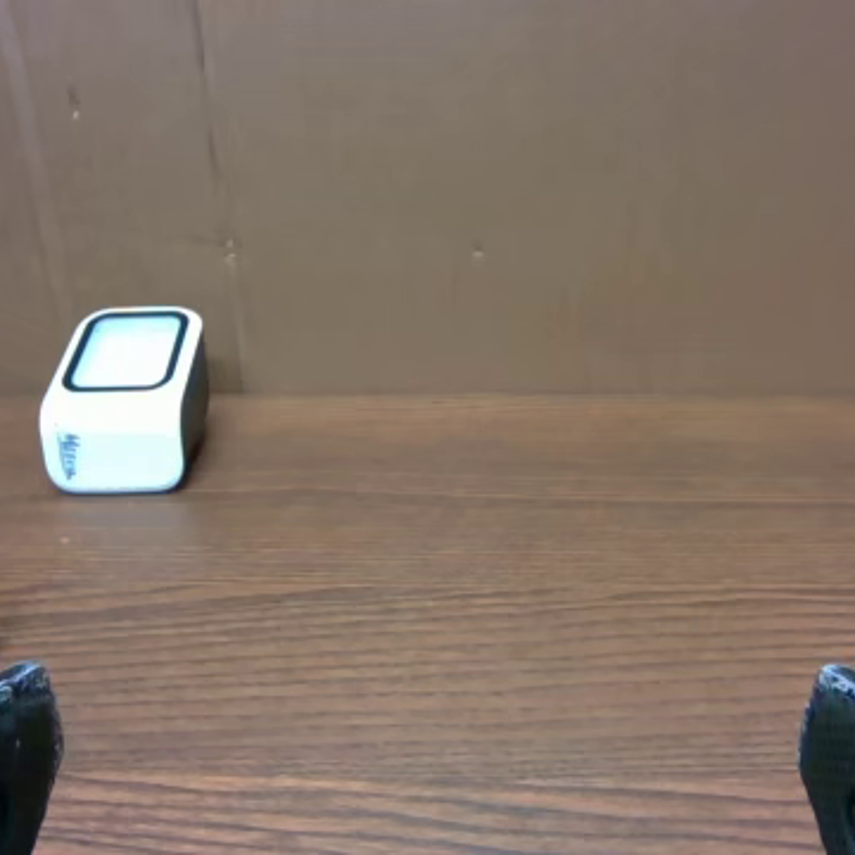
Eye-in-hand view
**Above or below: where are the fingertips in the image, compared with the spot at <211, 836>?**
The fingertips appear above the spot at <211, 836> in the image.

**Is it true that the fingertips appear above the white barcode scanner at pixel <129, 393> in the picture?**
No.

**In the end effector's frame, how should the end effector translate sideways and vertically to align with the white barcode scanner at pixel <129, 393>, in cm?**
Go 19.2 cm left and 11.5 cm down.

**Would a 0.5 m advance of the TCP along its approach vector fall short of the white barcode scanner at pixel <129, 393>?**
no

